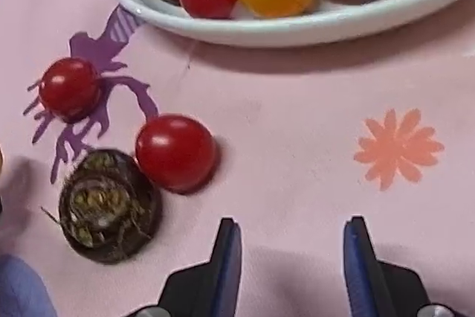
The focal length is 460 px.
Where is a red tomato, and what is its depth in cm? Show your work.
Position in the image: (175, 146)
Opposite edges: (141, 130), (210, 173)
Apparent span = √((210 − 141)² + (173 − 130)²) = 81 px
Actual span ≈ 3.1 cm
Distance = focal length × actual span / apparent span = 460 × 3.1 / 81 = 17.6 cm
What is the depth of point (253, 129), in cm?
18.8
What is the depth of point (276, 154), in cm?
17.8
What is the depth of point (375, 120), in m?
0.179
